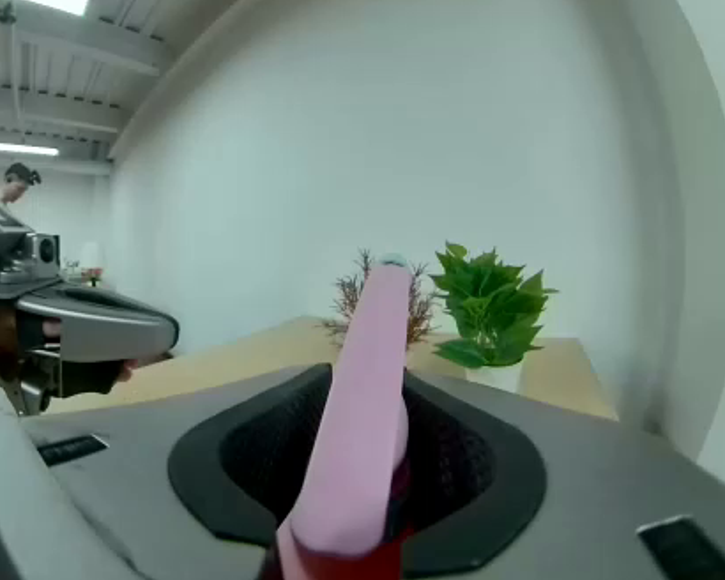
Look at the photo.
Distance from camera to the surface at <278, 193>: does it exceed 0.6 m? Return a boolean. true
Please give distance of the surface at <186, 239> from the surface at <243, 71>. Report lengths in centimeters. about 130.9 cm
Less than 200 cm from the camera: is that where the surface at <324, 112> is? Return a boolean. true
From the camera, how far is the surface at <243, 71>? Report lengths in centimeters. about 123.7 cm
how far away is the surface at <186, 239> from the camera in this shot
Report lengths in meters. about 1.843 m
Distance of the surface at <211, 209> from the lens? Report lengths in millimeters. about 1592 mm
